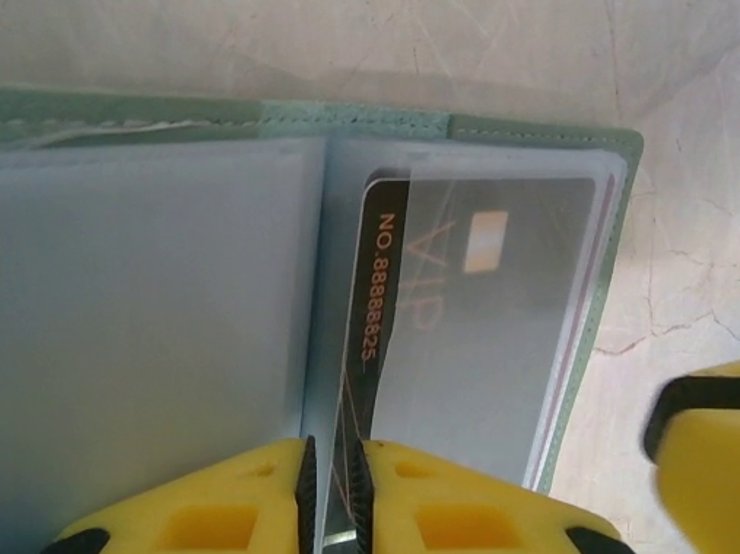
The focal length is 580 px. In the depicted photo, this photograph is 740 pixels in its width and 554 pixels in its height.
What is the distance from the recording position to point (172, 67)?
77mm

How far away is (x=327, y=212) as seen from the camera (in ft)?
0.270

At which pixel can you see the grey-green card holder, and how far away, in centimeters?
(515,131), 11.8 centimeters

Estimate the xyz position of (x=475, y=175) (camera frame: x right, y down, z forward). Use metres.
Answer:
(0.017, -0.017, 0.095)

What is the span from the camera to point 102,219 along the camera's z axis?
0.061m

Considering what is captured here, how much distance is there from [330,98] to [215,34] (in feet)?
0.070

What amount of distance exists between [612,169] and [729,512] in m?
0.069

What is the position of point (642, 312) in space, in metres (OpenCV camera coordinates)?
(0.082, 0.011, 0.177)

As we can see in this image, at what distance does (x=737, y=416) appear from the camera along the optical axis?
8.4 cm

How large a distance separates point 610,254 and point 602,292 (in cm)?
1.1

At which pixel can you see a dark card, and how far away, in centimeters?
[486, 324], 10.8 centimeters

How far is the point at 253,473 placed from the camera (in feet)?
0.253

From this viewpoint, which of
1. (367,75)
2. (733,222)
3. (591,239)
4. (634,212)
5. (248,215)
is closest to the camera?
(248,215)

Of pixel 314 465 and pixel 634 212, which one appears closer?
pixel 314 465

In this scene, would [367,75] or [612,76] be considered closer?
[367,75]

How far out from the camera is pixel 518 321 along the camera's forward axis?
11.5cm

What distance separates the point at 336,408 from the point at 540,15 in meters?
0.084

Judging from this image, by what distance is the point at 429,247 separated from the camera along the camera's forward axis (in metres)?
0.092

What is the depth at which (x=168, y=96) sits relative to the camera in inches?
3.05
